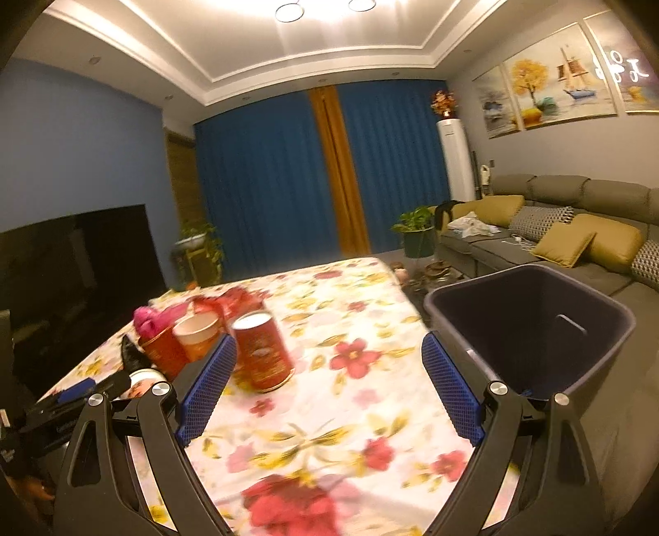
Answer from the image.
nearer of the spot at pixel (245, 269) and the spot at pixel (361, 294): The spot at pixel (361, 294)
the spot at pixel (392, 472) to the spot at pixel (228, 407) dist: 0.20 m
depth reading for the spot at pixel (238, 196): 3.08 m
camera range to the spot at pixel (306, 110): 2.83 m
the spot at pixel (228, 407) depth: 0.26 m
